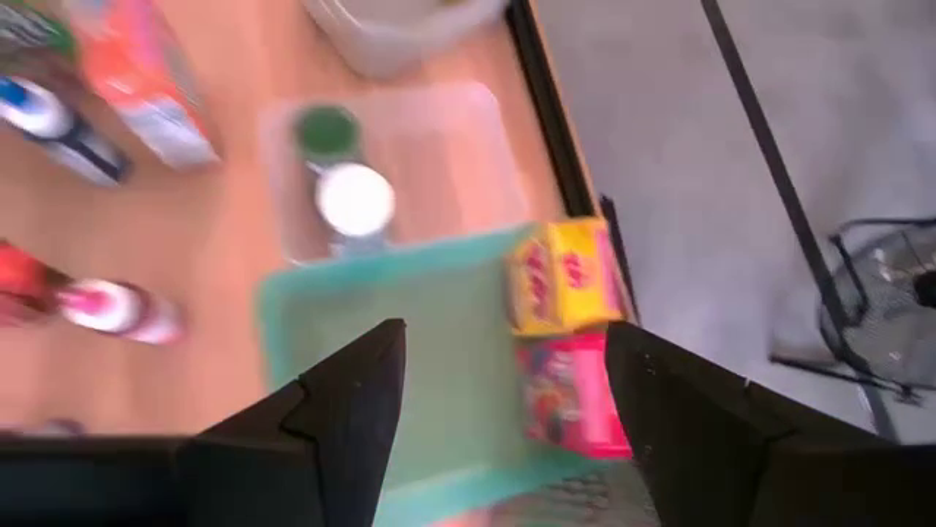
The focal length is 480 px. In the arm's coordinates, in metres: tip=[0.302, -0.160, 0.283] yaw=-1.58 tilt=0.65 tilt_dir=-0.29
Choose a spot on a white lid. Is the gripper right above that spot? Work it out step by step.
White lid: pixel (356, 199)
Where the gripper would land: (405, 376)
Error right in the image ≈ -0.045 m
Error up in the image ≈ 0.106 m
Image right, in the arm's axes = (cos(yaw), sin(yaw)) = (cos(-1.58), sin(-1.58)) = (-0.009, -1.000)
Image up, in the arm's axes = (-sin(yaw), cos(yaw)) = (1.000, -0.009)
Move = error right × image right + error up × image up = -0.045 × (-0.009, -1.000) + 0.106 × (1.000, -0.009) = (0.106, 0.044) m
New position = tip + move = (0.302, -0.160) + (0.106, 0.044) = (0.408, -0.116) m
Distance to move = √(0.106² + 0.044²) = 0.115 m
Lined up (within 0.02 m)? 0.115 ≥ 0.02, so no
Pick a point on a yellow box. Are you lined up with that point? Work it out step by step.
Yellow box: pixel (560, 262)
Where the gripper would land: (405, 376)
Error right in the image ≈ 0.087 m
Error up in the image ≈ 0.068 m
Image right, in the arm's axes = (cos(yaw), sin(yaw)) = (cos(-1.58), sin(-1.58)) = (-0.009, -1.000)
Image up, in the arm's axes = (-sin(yaw), cos(yaw)) = (1.000, -0.009)
Move = error right × image right + error up × image up = 0.087 × (-0.009, -1.000) + 0.068 × (1.000, -0.009) = (0.067, -0.088) m
New position = tip + move = (0.302, -0.160) + (0.067, -0.088) = (0.369, -0.248) m
Distance to move = √(0.067² + (-0.088)²) = 0.111 m
Lined up (within 0.02 m)? 0.111 ≥ 0.02, so no
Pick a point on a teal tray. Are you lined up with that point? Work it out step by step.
Teal tray: pixel (465, 461)
Where the gripper would land: (405, 376)
Error right in the image ≈ 0.051 m
Error up in the image ≈ -0.069 m
Image right, in the arm's axes = (cos(yaw), sin(yaw)) = (cos(-1.58), sin(-1.58)) = (-0.009, -1.000)
Image up, in the arm's axes = (-sin(yaw), cos(yaw)) = (1.000, -0.009)
Move = error right × image right + error up × image up = 0.051 × (-0.009, -1.000) + (-0.069) × (1.000, -0.009) = (-0.069, -0.050) m
New position = tip + move = (0.302, -0.160) + (-0.069, -0.050) = (0.233, -0.210) m
Distance to move = √((-0.069)² + (-0.050)²) = 0.085 m
Lined up (within 0.02 m)? 0.085 ≥ 0.02, so no
